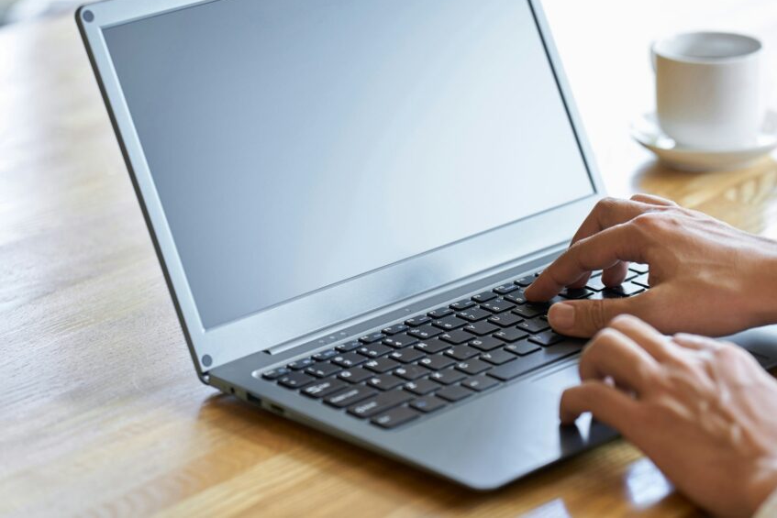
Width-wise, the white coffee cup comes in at 8 centimetres.
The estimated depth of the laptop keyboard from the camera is 105 centimetres.
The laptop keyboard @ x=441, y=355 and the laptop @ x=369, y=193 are 14 centimetres apart.
